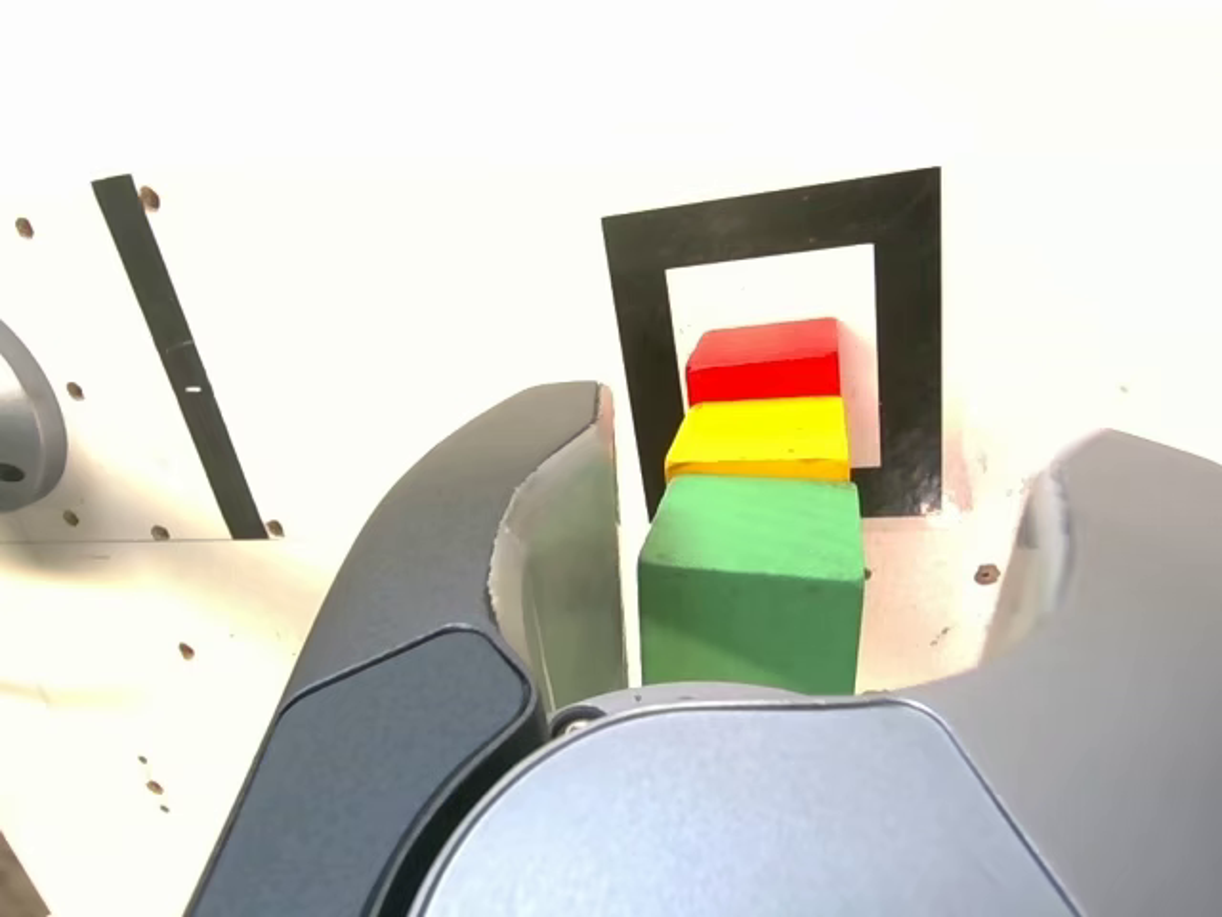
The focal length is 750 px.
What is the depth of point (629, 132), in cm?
21.7
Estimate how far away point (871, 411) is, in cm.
23.1
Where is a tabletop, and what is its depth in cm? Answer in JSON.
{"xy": [419, 193], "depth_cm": 24.1}
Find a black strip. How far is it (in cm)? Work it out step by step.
Location: (178, 352)
Endpoints: (111, 178), (253, 539)
Span in the image = √((253 - 111)² + (539 - 178)²) = 388 px
Physical span ≈ 14.9 cm
Distance = focal length · physical span / span in the image = 750 · 14.9 / 388 = 28.8 cm
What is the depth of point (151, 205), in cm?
26.9
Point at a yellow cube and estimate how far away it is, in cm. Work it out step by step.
Location: (758, 438)
Endpoints: (674, 439), (848, 439)
Span in the image = 848 - 674 = 174 px
Physical span ≈ 4.0 cm
Distance = focal length · physical span / span in the image = 750 · 4.0 / 174 = 17.2 cm
